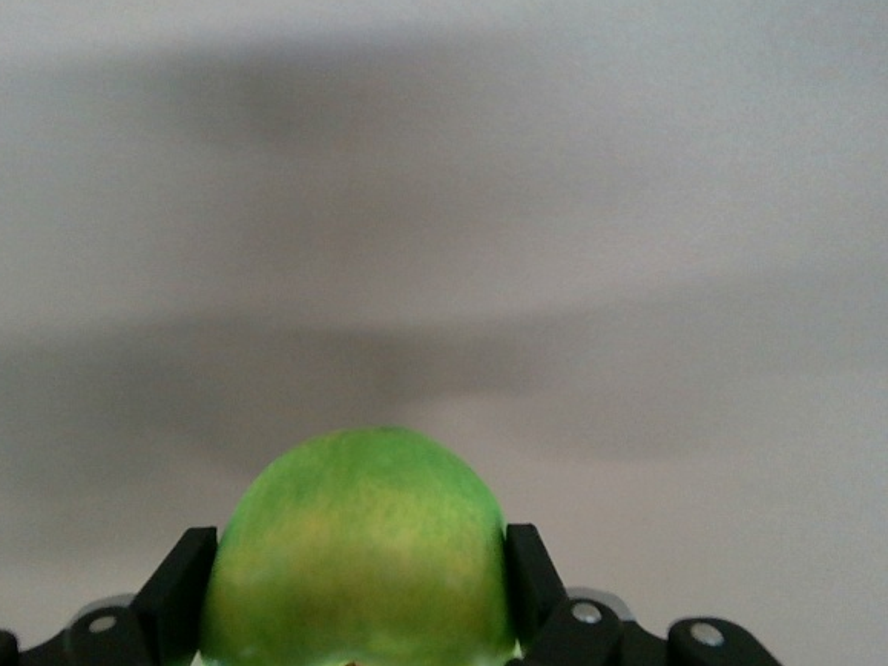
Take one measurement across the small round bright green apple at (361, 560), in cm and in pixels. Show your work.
True span ≈ 6.7 cm
Edge pixels: (217, 560), (503, 560)
Span in the image = 503 − 217 = 286 px
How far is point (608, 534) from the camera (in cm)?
29.9
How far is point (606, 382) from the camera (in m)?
0.251
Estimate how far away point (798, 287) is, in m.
0.226
